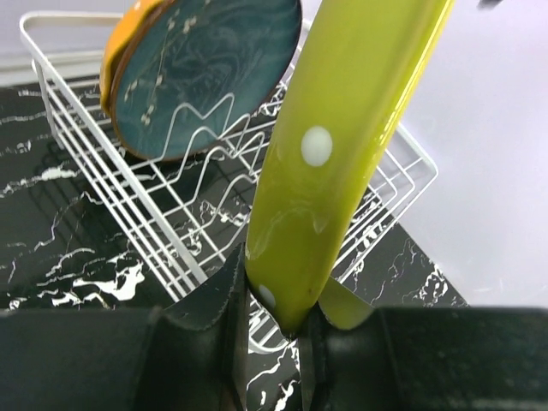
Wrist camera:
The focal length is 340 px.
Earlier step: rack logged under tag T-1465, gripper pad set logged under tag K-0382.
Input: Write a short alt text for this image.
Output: A gripper holds a glossy lime-green dish over a white wire rack on a black, white-veined surface.
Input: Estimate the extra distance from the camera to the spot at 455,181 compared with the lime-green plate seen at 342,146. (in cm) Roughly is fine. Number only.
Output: 42
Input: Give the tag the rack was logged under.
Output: T-1465
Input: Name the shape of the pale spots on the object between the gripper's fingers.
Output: Oval
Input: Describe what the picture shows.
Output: A dark gripper holds a yellow-green dish with white spots in front of a white wire dish rack, where a dark teal plate and something orange stand on a black marbled counter.
